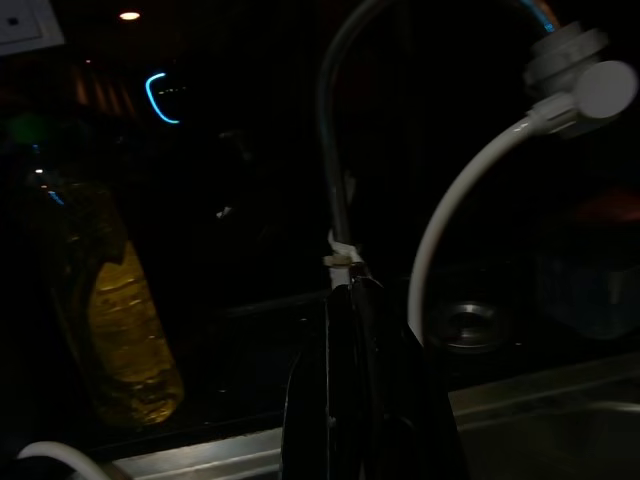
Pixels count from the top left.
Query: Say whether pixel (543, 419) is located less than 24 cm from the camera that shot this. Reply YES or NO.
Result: NO
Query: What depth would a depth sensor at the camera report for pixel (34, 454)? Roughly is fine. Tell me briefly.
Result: Looks like 30 cm.
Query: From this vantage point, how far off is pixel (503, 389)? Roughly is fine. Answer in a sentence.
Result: The camera is 34 cm from pixel (503, 389).
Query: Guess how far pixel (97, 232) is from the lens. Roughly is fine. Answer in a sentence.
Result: I'd estimate 29 cm.
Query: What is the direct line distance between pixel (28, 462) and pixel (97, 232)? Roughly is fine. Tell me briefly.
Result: Roughly 18 cm.
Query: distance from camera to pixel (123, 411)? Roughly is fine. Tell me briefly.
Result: About 33 cm.
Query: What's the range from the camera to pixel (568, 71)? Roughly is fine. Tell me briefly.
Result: Close to 20 cm.
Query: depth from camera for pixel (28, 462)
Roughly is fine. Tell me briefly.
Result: Looks like 31 cm.
